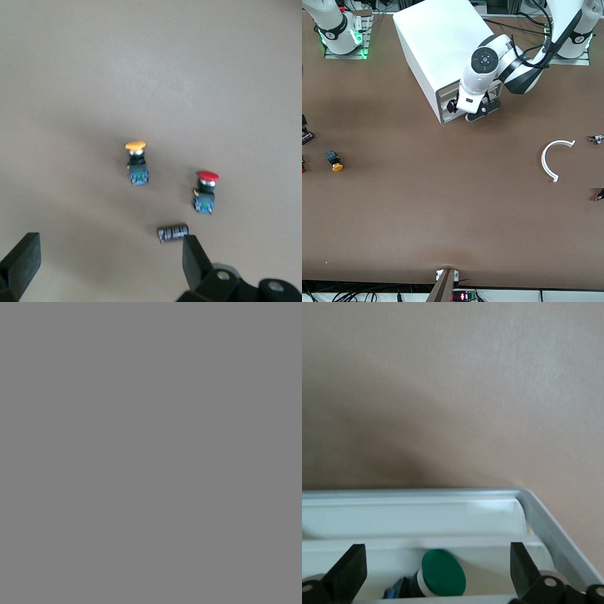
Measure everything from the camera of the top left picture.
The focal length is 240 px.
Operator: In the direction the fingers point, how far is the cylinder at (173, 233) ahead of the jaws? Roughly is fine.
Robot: About 31 centimeters.
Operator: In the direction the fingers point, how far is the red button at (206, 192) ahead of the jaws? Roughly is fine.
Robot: About 30 centimeters.
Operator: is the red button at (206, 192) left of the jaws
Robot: No.
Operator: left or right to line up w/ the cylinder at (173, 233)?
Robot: Right.
